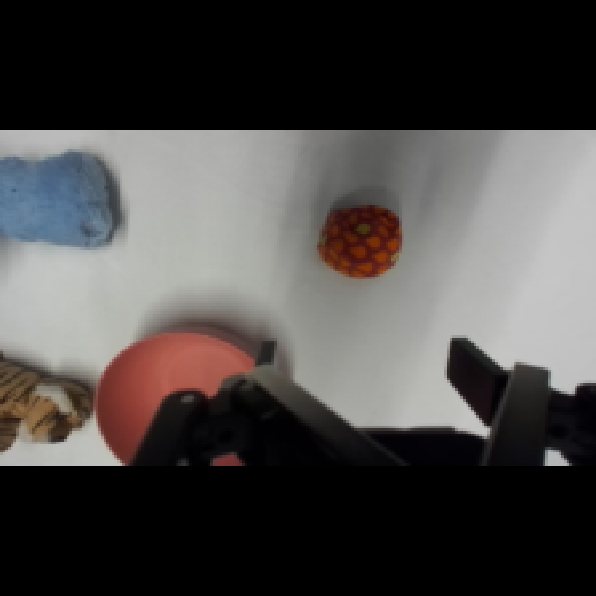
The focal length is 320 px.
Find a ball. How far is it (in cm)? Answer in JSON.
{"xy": [360, 240], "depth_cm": 25.3}
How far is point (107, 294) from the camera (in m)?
0.322
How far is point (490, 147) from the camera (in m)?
0.283
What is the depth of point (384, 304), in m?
0.323
